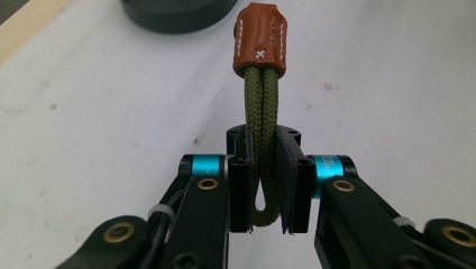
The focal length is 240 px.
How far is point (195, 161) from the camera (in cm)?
7.5
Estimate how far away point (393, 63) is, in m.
0.27
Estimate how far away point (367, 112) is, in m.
0.24
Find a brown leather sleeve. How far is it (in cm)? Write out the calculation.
Pixel: (262, 25)
Edge pixels: (235, 39), (286, 41)
Apparent size = sqrt((286 - 235)^2 + (41 - 39)^2) = 51 px
Physical size ≈ 2.0 cm
Depth = focal length * physical size / apparent size = 240 * 2.0 / 51 = 9.4 cm
